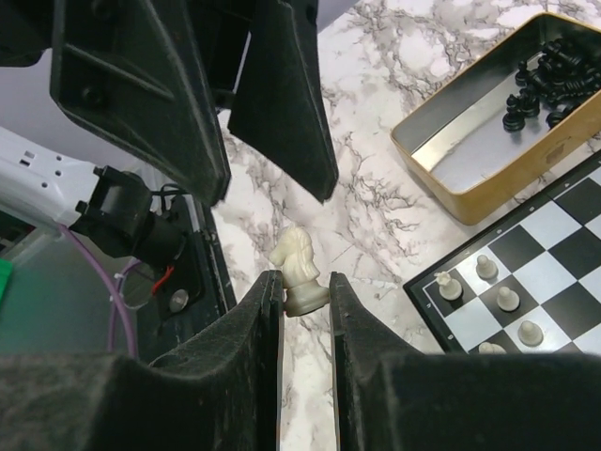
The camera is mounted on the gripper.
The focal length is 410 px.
* **the spot at pixel (288, 219) z-depth:** 49.4 cm
* **the spot at pixel (184, 314) z-depth:** 50.5 cm
* **the spot at pixel (16, 164) z-depth:** 41.1 cm
* **the spot at pixel (130, 76) z-depth:** 13.8 cm
